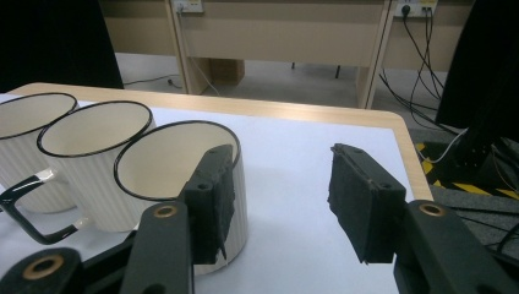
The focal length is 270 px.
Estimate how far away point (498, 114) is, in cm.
109.8
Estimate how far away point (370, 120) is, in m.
0.43
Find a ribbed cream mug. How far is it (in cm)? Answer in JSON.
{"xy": [83, 140], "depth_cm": 24.7}
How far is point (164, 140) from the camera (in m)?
0.22
